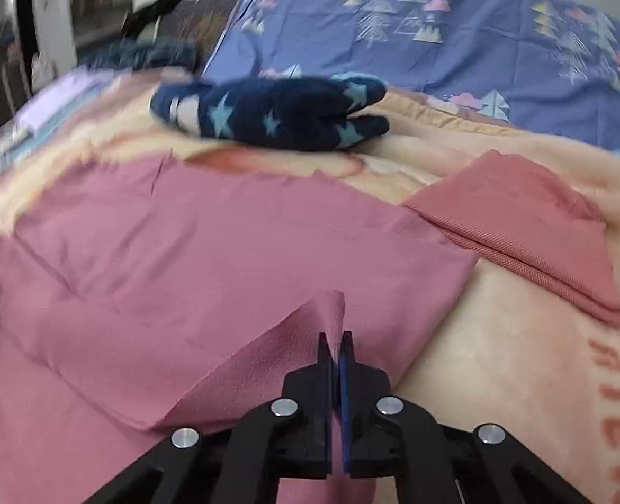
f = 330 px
**Between the spot at (407, 233) and the spot at (467, 189), how much farther out is the latter?
1. 25 mm 2. 48 mm**
2.

**how about the spot at (428, 240), is it farther than 100 mm from the camera
1. No 2. Yes**
2.

**the depth at the spot at (264, 432)?
1. 66 mm 2. 45 mm 3. 99 mm 4. 30 mm**
1.

**Range to the spot at (572, 40)?
1. 547 mm 2. 2391 mm 3. 1143 mm**
1.

**Am I right that the spot at (461, 120) is closer to the camera than the spot at (340, 136), or not?
1. Yes 2. No**
2.

**distance from the spot at (428, 240) to the spot at (461, 120)?
1. 404 mm 2. 801 mm**
1.

